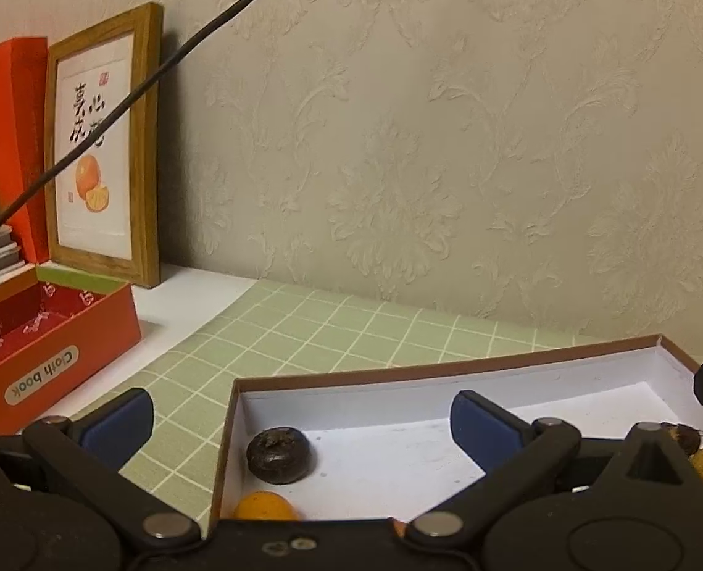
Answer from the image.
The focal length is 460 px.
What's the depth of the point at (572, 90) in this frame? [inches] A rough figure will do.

14 inches

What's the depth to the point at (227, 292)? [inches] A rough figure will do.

20 inches

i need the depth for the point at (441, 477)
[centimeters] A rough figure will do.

26 centimeters

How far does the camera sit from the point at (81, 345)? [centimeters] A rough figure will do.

33 centimeters

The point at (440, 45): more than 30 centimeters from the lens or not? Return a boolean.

true

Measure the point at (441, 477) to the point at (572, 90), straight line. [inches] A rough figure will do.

13 inches

